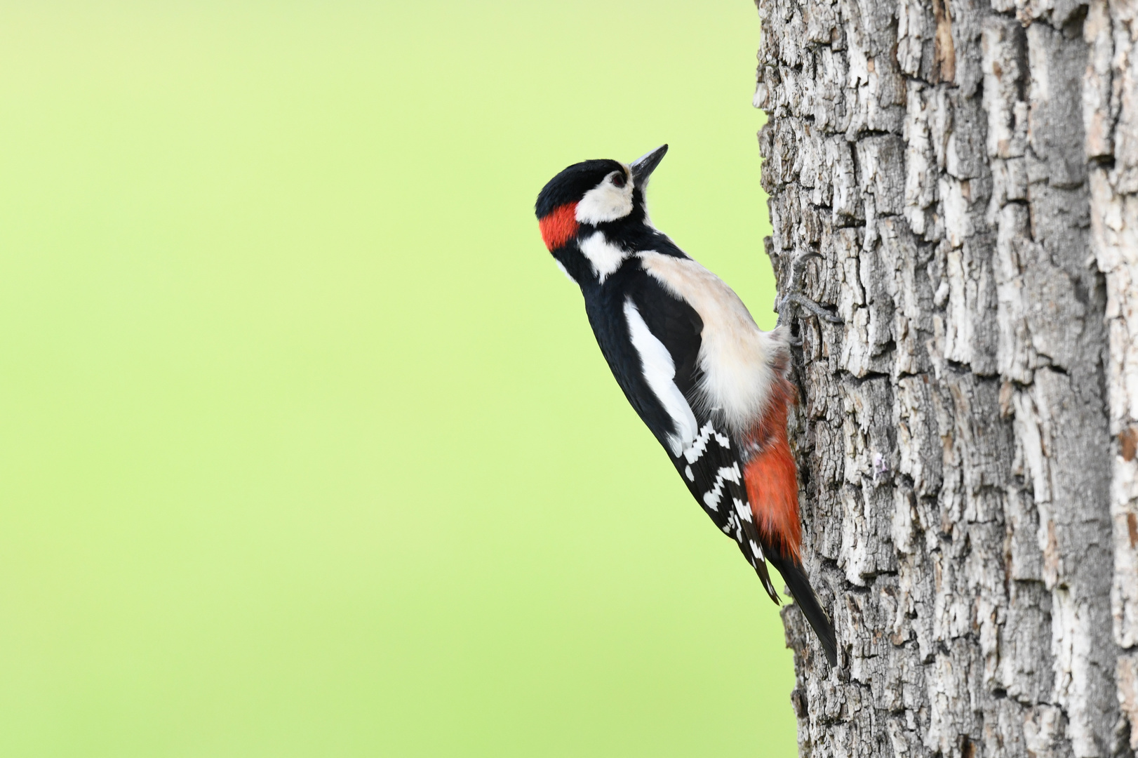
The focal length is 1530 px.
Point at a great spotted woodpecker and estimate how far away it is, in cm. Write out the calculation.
Location: (686, 363)
Edges: (577, 163), (832, 664)
Size in pixels = √((832 − 577)² + (664 − 163)²) = 562 px
Physical size ≈ 20.5 cm
Depth = focal length × physical size / size in pixels = 1530 × 20.5 / 562 = 55.8 cm
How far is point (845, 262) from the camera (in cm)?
45.9
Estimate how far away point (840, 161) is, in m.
0.455
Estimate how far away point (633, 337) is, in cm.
56.6
